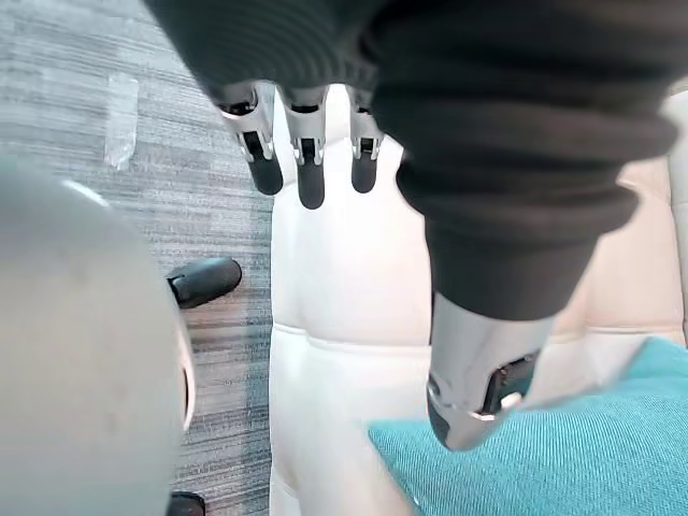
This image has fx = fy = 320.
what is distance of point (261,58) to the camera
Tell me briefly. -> From the lens, point (261,58) is about 6.5 cm away.
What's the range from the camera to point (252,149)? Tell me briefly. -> In camera coordinates, point (252,149) has a depth of 15.0 cm.
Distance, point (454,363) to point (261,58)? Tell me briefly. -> The actual distance between point (454,363) and point (261,58) is close to 7.7 cm.
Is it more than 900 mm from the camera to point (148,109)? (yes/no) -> No
